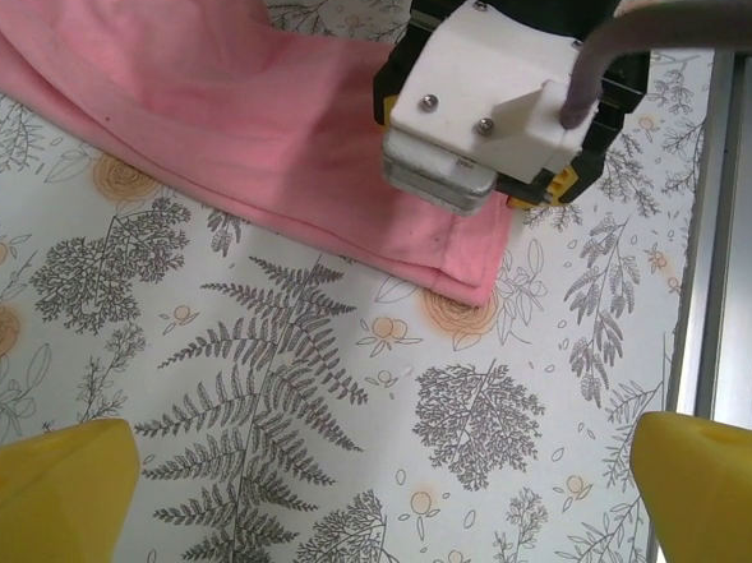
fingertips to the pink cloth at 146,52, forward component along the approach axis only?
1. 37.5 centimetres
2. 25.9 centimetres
2.
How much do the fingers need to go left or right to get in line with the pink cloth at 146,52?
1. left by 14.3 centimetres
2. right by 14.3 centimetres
1.
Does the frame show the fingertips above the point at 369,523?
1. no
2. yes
2.
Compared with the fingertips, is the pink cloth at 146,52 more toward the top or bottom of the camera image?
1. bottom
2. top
2.
